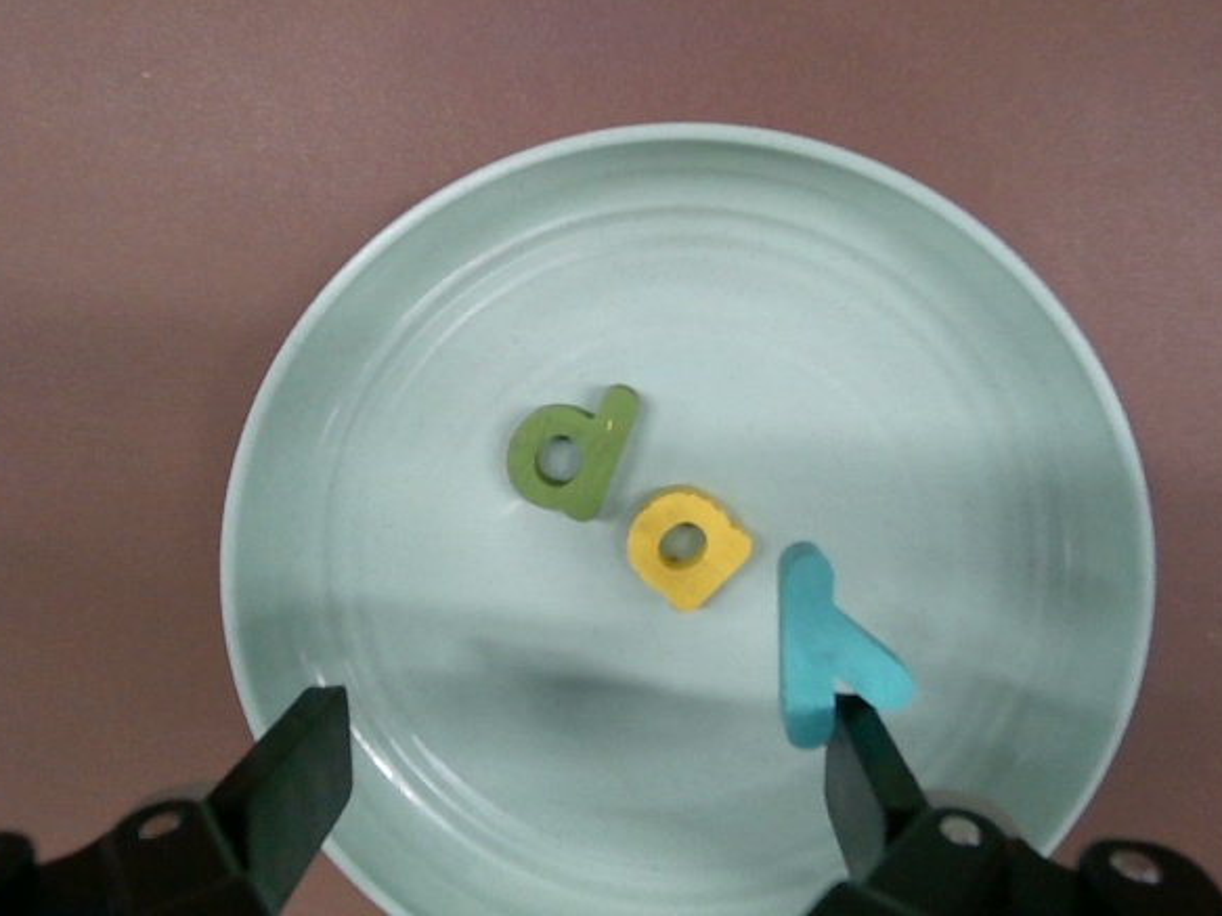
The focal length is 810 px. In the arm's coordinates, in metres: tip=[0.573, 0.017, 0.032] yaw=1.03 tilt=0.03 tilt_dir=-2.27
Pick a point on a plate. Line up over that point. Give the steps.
Plate: pixel (845, 361)
Spot straight below the gripper: (607, 644)
Error right in the picture ≈ 0.057 m
Error up in the picture ≈ 0.069 m
Picture right, in the arm's axes = (cos(yaw), sin(yaw)) = (cos(1.03), sin(1.03)) = (0.515, 0.857)
Picture up, in the arm's axes = (-sin(yaw), cos(yaw)) = (-0.857, 0.515)
Move = error right · picture right + error up · picture up = 0.057 · (0.515, 0.857) + 0.069 · (-0.857, 0.515) = (-0.030, 0.084) m
Target = tip + move = (0.573, 0.017) + (-0.030, 0.084) = (0.543, 0.101) m
Distance to move = √((-0.030)² + 0.084²) = 0.089 m
Lined up already (within 0.02 m)? 0.089 ≥ 0.02, so no
